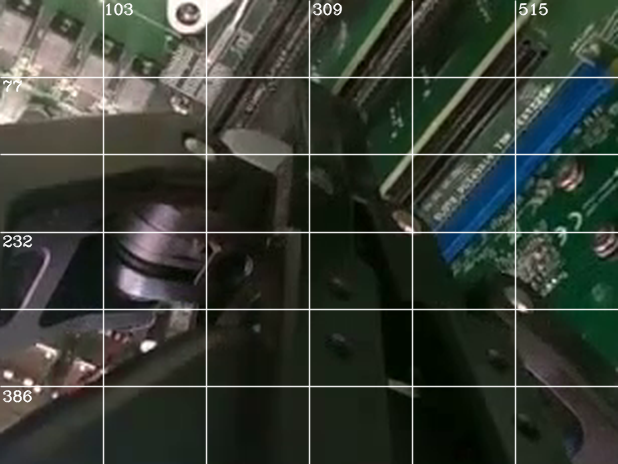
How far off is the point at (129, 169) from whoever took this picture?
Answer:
roughly 10.4 centimetres
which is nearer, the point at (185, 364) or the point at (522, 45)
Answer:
the point at (185, 364)
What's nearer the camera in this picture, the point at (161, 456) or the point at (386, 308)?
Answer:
the point at (161, 456)
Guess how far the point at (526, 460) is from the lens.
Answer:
roughly 8.4 centimetres
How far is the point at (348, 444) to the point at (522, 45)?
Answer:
roughly 12.6 centimetres
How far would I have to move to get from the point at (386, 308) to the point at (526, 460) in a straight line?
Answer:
roughly 3.4 centimetres
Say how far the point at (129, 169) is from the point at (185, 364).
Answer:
roughly 3.1 centimetres
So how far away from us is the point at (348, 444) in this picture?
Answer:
roughly 7.5 centimetres
